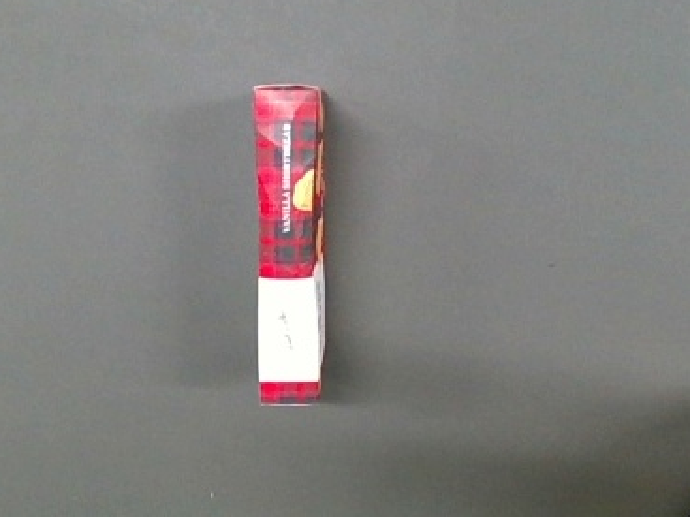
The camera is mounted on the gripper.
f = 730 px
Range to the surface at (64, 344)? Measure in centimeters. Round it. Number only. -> 59
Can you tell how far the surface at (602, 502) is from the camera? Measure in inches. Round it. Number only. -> 24
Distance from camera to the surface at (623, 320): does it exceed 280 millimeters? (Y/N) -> Y.
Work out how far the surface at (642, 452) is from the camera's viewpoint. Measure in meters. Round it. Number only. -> 0.61
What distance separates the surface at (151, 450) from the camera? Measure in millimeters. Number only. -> 604
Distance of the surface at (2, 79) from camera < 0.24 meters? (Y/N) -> N.
